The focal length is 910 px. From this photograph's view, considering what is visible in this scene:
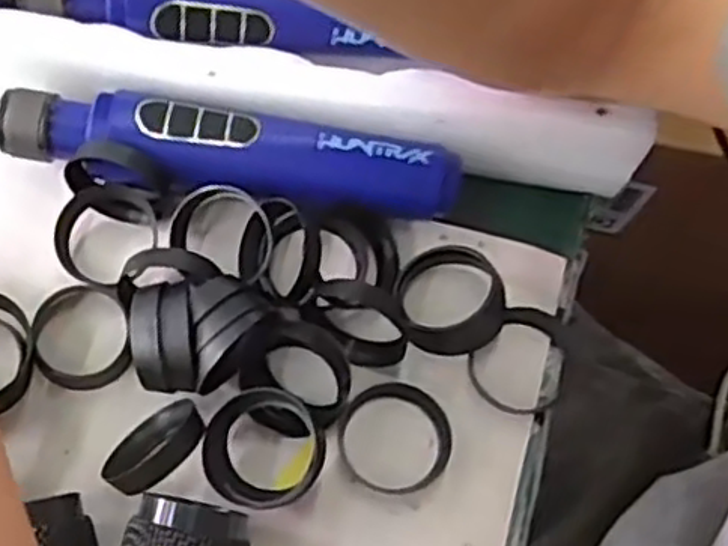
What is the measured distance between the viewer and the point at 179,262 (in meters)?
0.346

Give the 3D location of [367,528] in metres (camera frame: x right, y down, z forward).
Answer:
(0.001, 0.099, 0.352)

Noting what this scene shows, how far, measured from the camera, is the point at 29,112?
1.215 ft

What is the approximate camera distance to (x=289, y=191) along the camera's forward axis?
1.256ft

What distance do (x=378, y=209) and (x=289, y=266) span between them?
0.044 m

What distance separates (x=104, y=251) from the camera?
383 millimetres

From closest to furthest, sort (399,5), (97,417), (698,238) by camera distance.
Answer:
1. (399,5)
2. (97,417)
3. (698,238)

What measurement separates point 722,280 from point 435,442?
1.731ft

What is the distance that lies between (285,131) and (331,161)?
0.023m

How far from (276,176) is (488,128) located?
0.088 metres

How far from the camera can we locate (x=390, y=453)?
365 millimetres

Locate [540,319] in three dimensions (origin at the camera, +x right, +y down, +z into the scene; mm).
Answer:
(71, 20, 392)

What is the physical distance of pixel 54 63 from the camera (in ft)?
1.236

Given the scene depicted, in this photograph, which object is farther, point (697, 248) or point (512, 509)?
point (697, 248)

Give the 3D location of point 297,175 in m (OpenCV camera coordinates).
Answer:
(-0.028, -0.040, 0.381)

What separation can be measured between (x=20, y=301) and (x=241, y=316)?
0.103 m

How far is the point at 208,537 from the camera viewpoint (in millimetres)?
300

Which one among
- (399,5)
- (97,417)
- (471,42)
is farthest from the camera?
(97,417)

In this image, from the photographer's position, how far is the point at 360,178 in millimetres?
383

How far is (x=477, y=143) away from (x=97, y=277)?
0.169 metres

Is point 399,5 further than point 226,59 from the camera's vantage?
No

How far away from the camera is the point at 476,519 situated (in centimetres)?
36.1

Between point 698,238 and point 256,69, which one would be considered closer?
point 256,69
